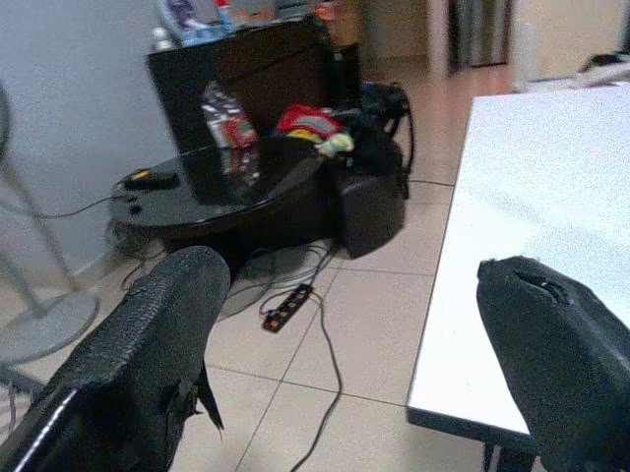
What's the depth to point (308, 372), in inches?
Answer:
It's about 40.4in away.
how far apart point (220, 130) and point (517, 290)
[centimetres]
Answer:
Looks like 142.4cm.
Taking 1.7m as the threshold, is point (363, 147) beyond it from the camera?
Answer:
no
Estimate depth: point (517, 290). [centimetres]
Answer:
I'd say 8.1cm.
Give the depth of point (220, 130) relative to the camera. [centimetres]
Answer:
It's about 139.4cm away.
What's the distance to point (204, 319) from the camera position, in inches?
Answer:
Roughly 3.3in from the viewpoint.
